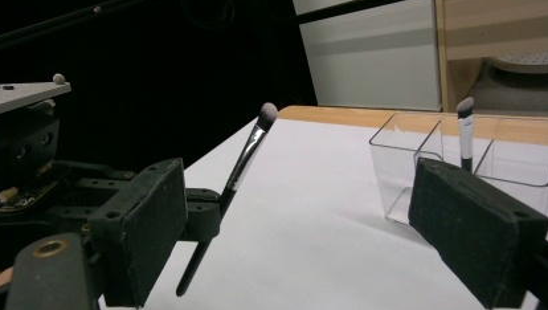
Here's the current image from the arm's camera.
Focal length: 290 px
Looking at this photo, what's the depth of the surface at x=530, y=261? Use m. 0.06 m
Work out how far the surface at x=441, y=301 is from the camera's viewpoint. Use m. 0.23 m
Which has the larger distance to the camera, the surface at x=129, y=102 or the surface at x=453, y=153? the surface at x=129, y=102
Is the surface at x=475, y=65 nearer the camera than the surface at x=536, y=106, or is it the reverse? the surface at x=536, y=106
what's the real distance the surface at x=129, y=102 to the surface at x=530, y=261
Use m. 1.35 m
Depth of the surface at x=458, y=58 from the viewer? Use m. 1.30 m
